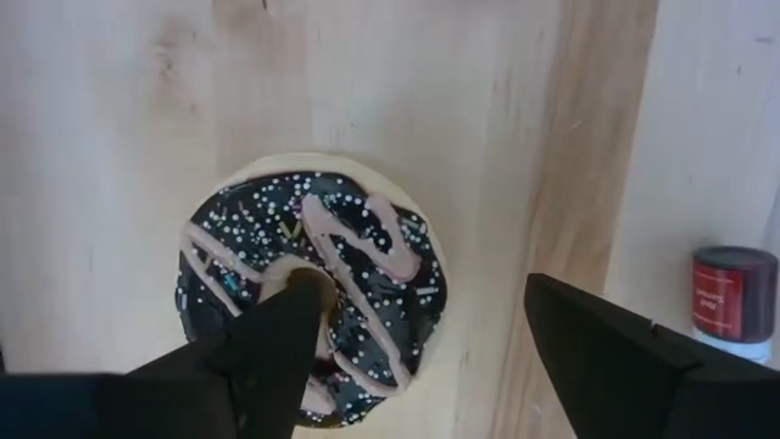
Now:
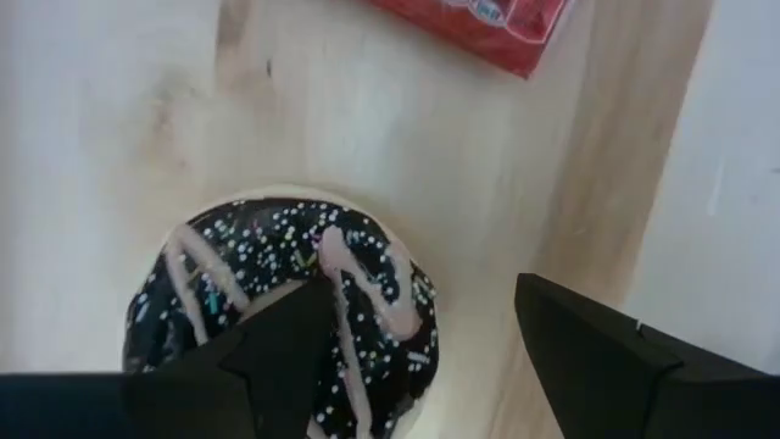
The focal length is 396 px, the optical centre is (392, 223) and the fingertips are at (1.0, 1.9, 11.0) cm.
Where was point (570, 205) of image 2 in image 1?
[564, 101]
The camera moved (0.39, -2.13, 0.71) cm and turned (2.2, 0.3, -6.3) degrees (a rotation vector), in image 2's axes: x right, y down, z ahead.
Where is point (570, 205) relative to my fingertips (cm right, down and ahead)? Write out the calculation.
In image 1: (564, 101)
Lens distortion: small
With the camera's turn undone = (564, 101) rotated by (-2.2, -0.3, 6.3) degrees = (571, 137)
Parallax in y = 137 - 205 = -68 px
Pixels from centre = 137 - 223 = -86 px
Depth = (focal length * move down - pixels from centre * move ahead) / parallax = (396 * (-2.13) - (-86) * 0.71) / (-68) = (-843.48 - (-61.06)) / (-68) = -782.42 / (-68) = 11.5 cm
Right of the camera = (x - centre x) * depth / focal length = (570 - 392) * 11.5 / 396 = 5.2 cm
Down from the camera = (y - centre y) * depth / focal length = (205 - 223) * 11.5 / 396 = -0.5 cm
Offset = (right, down, depth) - fingertips = (5.2, -0.5, 11.5) - (1.0, 1.9, 11.0) = (4.2, -2.4, 0.5) cm
Would the fingertips close on that exact spot? no
